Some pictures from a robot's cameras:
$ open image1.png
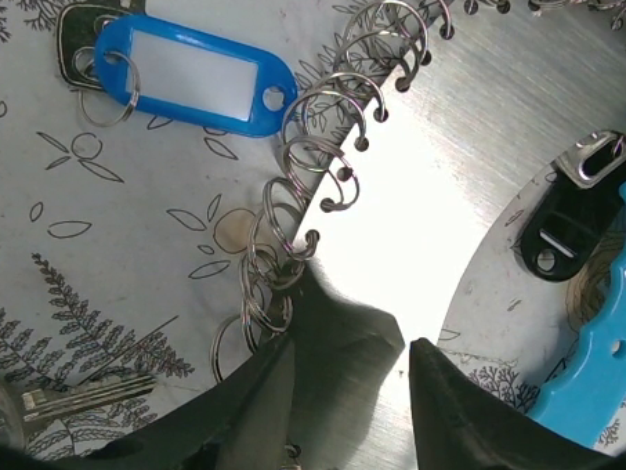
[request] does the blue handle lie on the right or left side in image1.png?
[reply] right
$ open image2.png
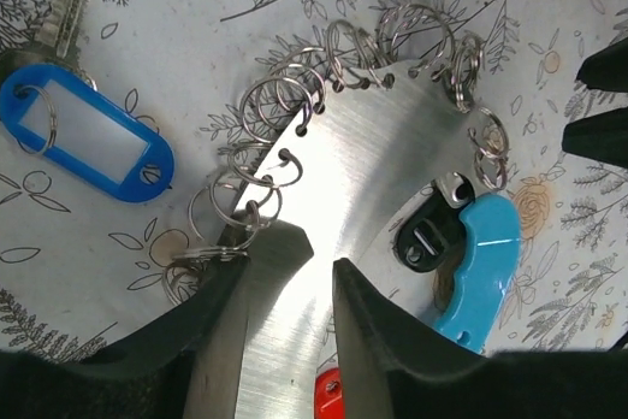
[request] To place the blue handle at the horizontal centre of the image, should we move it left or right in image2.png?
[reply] left
